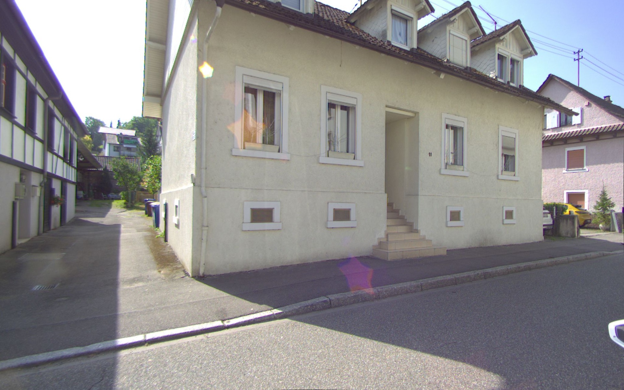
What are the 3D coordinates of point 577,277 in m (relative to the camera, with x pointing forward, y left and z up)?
(6.85, -5.64, -1.65)

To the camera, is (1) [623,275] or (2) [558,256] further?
(2) [558,256]

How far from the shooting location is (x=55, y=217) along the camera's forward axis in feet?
46.5

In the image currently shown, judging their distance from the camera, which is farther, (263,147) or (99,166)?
(99,166)

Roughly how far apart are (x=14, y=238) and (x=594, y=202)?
26.1 m

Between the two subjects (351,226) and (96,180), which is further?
(96,180)

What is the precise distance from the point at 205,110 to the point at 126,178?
28.3 m

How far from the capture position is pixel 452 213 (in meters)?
10.1

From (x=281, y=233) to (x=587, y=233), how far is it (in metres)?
15.8

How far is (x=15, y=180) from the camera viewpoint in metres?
8.64

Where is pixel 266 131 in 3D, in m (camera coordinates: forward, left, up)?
(7.67, 1.16, 1.52)

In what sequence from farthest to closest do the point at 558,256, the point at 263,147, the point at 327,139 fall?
the point at 558,256, the point at 327,139, the point at 263,147

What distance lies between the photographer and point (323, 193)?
7.73 meters

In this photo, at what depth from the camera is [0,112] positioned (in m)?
7.57

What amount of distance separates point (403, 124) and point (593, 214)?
1567cm

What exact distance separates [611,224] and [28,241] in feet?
83.6

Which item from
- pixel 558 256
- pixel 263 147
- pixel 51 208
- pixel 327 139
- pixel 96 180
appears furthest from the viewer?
pixel 96 180

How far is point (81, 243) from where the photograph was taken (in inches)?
375

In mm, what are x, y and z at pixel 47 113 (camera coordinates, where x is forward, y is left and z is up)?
(12367, 10298, 3116)

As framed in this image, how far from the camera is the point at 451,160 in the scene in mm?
10719

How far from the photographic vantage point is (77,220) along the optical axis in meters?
16.4

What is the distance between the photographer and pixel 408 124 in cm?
971

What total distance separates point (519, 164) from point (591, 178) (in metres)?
12.0
